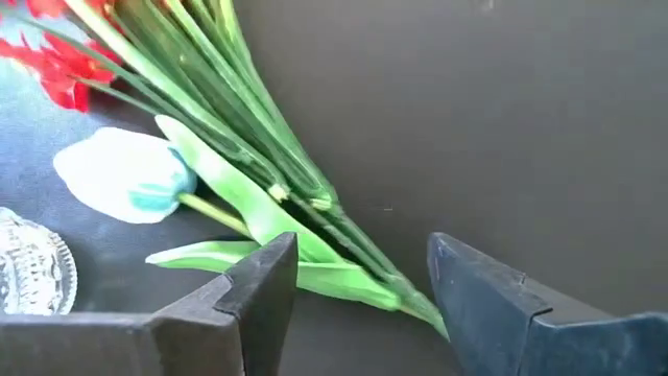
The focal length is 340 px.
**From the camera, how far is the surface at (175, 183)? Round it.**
approximately 0.13 meters

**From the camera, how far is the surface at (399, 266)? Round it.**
approximately 0.13 meters

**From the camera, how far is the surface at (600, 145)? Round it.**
approximately 0.13 meters

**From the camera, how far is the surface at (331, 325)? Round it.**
approximately 0.13 meters

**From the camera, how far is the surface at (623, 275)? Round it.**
approximately 0.12 meters

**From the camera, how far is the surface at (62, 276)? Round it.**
approximately 0.14 meters

